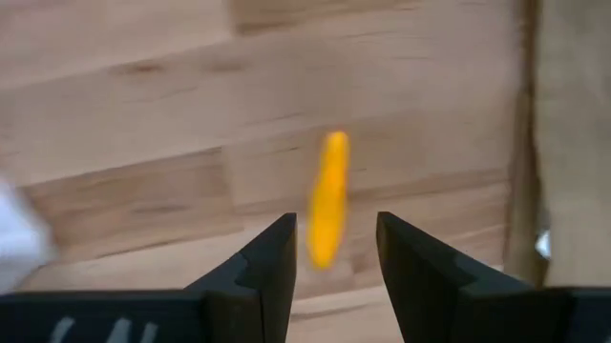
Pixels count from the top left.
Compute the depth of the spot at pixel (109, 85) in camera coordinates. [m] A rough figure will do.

About 0.14 meters

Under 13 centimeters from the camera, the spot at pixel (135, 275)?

Nope

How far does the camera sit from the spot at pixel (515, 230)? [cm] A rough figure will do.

About 16 centimeters

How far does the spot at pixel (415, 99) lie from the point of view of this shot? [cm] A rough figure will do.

About 14 centimeters

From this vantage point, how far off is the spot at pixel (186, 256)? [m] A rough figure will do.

About 0.16 meters

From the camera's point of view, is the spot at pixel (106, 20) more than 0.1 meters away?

Yep

